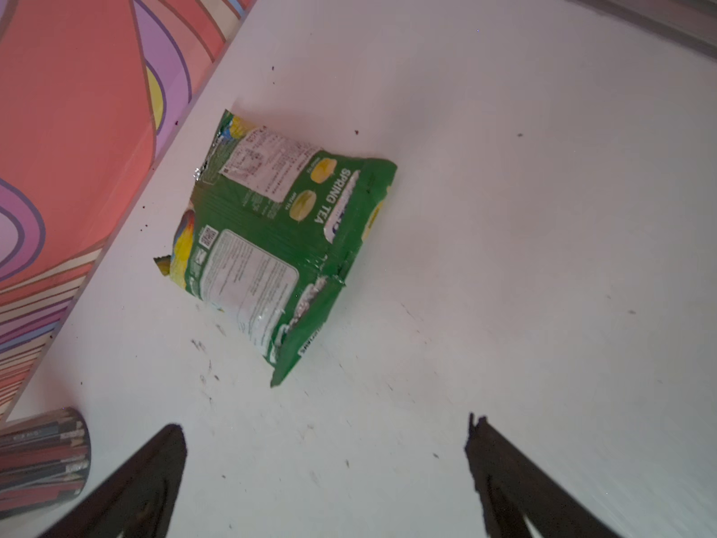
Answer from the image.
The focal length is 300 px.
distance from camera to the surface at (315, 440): 190 mm
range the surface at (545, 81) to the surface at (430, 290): 114 mm
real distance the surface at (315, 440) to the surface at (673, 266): 194 mm
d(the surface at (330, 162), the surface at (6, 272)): 357 mm
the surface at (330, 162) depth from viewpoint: 175 mm
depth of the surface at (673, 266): 144 mm
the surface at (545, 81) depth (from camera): 165 mm
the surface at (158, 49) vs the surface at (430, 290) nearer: The surface at (430, 290)
